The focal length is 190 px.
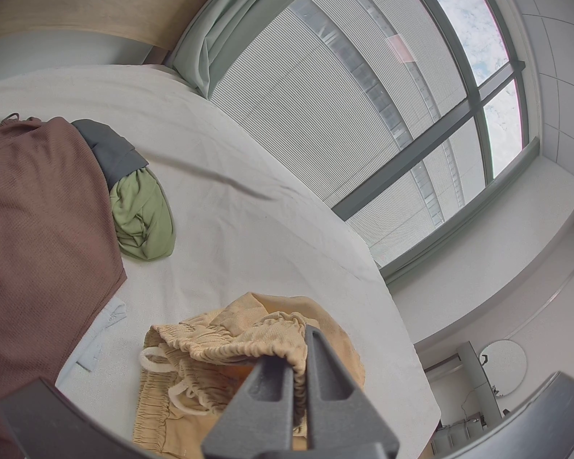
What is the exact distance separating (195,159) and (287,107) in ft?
2.76

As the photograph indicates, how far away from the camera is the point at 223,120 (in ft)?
2.77

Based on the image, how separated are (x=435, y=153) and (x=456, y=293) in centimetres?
136.1

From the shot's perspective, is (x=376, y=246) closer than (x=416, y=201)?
No

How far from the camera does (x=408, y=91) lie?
0.99m

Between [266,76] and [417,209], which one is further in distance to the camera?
[417,209]

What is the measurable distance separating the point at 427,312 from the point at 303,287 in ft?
6.16

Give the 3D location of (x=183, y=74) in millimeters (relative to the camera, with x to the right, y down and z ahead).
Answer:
(-528, -777, 711)

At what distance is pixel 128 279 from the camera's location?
0.19m

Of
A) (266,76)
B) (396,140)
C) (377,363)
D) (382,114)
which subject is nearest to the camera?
(377,363)

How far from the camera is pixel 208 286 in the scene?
0.27 m

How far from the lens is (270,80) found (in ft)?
2.98

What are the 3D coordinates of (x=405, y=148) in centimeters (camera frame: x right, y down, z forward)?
(94.9, -65.9, 127.7)

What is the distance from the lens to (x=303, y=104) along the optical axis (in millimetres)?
1021

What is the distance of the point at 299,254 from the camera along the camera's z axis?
549mm

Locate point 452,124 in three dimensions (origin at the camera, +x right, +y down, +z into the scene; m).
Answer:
(1.291, -0.838, 1.043)

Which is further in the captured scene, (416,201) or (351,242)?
(416,201)

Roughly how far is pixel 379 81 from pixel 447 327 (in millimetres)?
2242

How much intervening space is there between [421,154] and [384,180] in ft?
1.21

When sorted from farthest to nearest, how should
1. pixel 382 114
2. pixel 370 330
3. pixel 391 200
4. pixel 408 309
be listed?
pixel 408 309 > pixel 391 200 > pixel 382 114 > pixel 370 330

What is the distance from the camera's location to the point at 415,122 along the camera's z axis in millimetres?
1148

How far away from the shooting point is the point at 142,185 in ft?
0.76

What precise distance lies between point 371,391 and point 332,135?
1.34 meters
